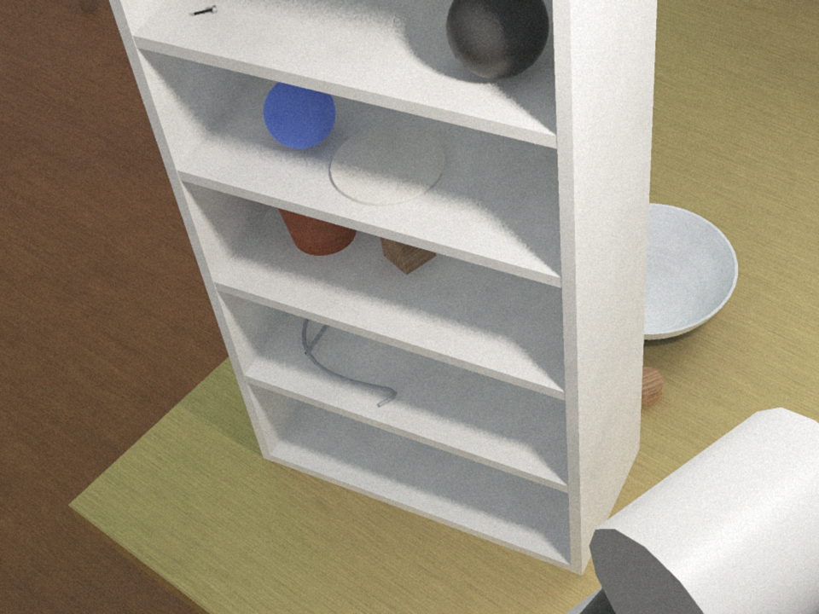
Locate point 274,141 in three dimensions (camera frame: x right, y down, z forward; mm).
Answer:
(-109, -133, 1041)

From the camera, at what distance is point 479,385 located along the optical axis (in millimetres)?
1188

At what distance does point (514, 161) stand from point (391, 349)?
0.970ft

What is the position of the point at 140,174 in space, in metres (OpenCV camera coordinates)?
(-0.637, -0.314, 3.064)

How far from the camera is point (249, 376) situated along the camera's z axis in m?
1.23

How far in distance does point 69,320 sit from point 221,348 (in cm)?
35.9

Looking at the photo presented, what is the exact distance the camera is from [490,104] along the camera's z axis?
0.84m

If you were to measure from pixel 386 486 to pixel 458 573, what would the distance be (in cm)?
11.8

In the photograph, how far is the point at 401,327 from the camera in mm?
1071

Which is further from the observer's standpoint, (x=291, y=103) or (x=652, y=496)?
(x=291, y=103)

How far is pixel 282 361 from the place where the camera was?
1233 millimetres

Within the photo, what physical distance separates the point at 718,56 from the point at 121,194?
171.9 centimetres

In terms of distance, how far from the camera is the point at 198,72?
3.351 ft

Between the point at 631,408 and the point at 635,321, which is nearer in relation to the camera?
the point at 635,321

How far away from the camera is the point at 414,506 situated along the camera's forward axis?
1265 millimetres

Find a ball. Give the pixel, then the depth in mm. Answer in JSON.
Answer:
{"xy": [299, 115], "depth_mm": 990}

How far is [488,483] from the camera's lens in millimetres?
1273
